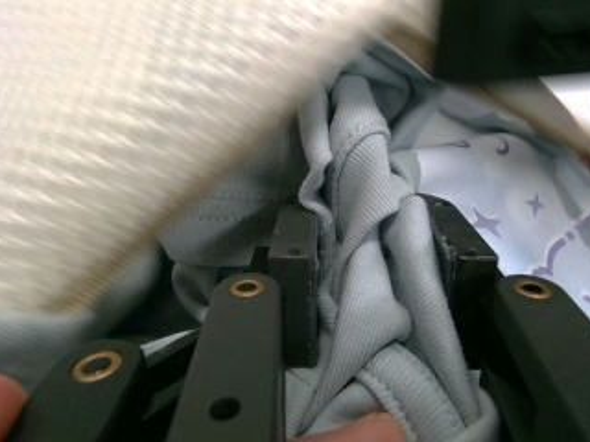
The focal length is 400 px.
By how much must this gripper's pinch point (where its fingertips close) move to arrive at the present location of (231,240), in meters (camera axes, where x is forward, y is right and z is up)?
(0.003, -0.036, -0.003)

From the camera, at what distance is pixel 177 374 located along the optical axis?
0.228 ft

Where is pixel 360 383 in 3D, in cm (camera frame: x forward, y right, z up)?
(7.3, 1.2, -3.0)

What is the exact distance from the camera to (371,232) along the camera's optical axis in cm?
8.9

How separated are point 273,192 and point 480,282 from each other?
0.191ft

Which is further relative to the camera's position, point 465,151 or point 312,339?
point 465,151

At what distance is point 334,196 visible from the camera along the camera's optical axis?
0.098 metres

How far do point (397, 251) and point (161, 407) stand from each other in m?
0.053

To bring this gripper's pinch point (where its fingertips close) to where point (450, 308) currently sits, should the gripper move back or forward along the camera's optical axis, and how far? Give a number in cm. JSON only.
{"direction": "back", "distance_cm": 3.3}

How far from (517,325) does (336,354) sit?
0.105 feet

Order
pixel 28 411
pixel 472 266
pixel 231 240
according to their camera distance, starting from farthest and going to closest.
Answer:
pixel 231 240
pixel 472 266
pixel 28 411

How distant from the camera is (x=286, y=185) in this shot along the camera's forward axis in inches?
4.36

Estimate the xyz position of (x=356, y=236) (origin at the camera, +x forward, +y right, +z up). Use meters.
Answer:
(0.090, 0.014, -0.004)

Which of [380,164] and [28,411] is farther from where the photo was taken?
[380,164]

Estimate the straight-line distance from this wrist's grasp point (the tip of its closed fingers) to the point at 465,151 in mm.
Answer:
108

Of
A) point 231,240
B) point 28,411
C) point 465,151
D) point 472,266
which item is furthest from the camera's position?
point 465,151

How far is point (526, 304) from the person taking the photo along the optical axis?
0.065m

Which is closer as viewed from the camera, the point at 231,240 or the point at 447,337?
the point at 447,337

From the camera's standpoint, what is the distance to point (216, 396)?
5.3cm

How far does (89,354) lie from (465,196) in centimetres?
16.6

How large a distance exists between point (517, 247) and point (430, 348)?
0.130 meters

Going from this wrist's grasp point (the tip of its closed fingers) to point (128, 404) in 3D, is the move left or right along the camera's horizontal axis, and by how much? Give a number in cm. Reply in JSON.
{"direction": "left", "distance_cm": 4.1}

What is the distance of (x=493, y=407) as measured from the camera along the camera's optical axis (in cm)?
6.3

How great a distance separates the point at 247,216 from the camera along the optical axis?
0.365 feet

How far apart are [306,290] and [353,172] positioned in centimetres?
3.2

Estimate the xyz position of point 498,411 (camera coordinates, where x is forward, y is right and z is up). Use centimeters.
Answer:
(6.3, 3.3, -3.1)

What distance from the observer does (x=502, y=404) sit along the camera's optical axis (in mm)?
62
